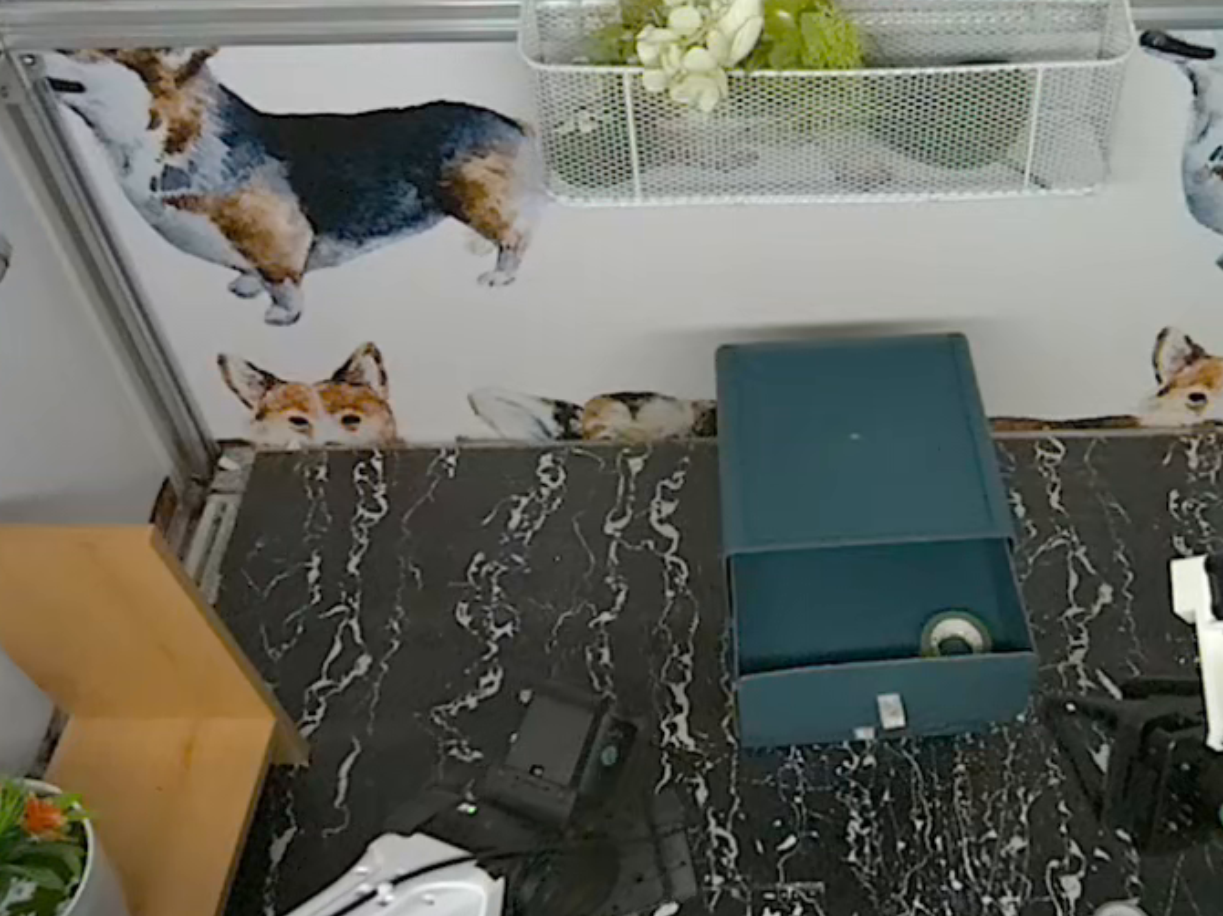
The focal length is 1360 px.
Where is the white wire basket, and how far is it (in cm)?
(972, 83), 86.3 cm
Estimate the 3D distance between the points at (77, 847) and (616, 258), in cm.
60.5
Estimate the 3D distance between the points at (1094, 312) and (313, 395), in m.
0.700
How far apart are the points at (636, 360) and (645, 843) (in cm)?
53.0
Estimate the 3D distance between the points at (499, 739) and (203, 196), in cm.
48.8
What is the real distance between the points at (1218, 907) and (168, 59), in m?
0.962
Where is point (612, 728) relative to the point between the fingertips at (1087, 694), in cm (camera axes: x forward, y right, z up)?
0.1, -25.5, -1.9
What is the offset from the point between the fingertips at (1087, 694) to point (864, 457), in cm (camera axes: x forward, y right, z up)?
19.1, -11.0, 14.2
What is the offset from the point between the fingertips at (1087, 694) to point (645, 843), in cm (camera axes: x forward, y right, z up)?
8.4, -24.7, -9.8
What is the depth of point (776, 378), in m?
0.975
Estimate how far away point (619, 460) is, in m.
1.233
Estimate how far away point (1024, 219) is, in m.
1.114
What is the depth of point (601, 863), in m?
0.782
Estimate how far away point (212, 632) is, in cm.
86.9
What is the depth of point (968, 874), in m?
0.968
